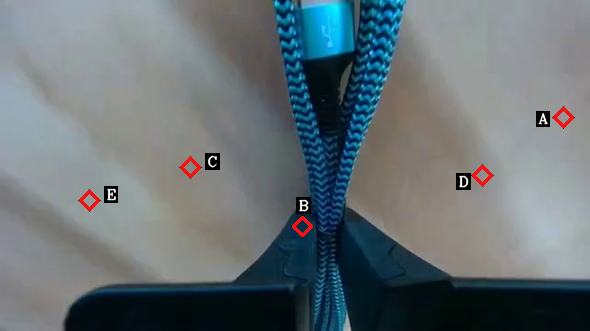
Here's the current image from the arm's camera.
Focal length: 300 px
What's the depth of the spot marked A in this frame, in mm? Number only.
102

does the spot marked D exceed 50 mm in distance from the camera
yes

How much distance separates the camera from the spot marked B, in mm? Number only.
85

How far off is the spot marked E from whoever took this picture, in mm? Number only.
109

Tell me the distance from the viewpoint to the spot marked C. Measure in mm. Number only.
105

